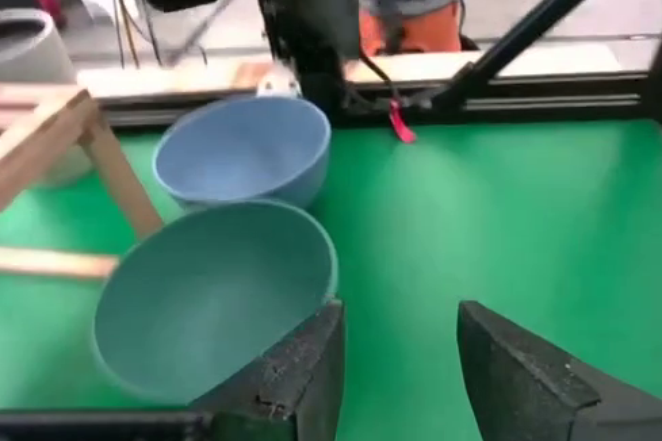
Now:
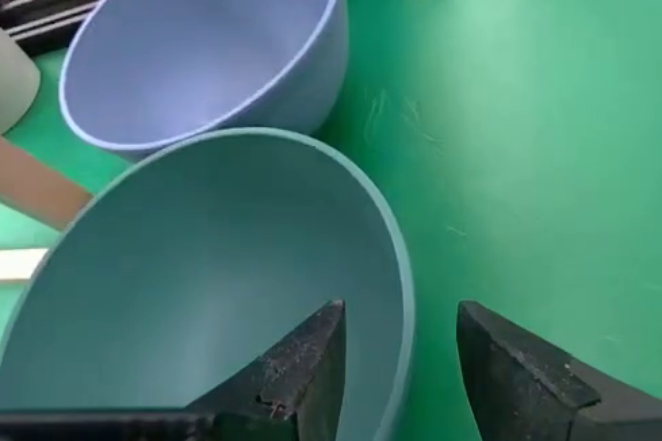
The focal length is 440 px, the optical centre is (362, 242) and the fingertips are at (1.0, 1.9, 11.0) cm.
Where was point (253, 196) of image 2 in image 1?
[260, 242]
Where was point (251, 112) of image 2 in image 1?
[272, 194]
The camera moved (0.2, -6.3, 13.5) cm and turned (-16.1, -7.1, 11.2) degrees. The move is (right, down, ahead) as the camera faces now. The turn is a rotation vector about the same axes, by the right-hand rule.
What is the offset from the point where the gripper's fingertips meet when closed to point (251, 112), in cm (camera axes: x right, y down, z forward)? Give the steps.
Same point in image 1: (272, 194)
Lens distortion: small
Without the rotation = (272, 194) rotated by (16.1, 7.1, -11.2) degrees = (303, 79)
Disparity in x = 303 − 251 = 52 px
Pixels from centre = 303 − 362 = -59 px
Depth = (focal length × move right − pixels from centre × move ahead) ÷ disparity = (440 × 0.2 − (-59) × 13.5) ÷ 52 = (88 − (-796.5)) ÷ 52 = 884.5 ÷ 52 = 17.0 cm
Right of the camera = (x − centre x) × depth ÷ focal length = (251 − 362) × 17.0 ÷ 440 = -4.3 cm
Down from the camera = (y − centre y) × depth ÷ focal length = (112 − 242) × 17.0 ÷ 440 = -5.0 cm
From the fingertips = (right, down, depth) − fingertips = (-4.3, -5.0, 17.0) − (1.0, 1.9, 11.0) = (-5.3, -6.9, 6.0) cm
Between the fingers? no
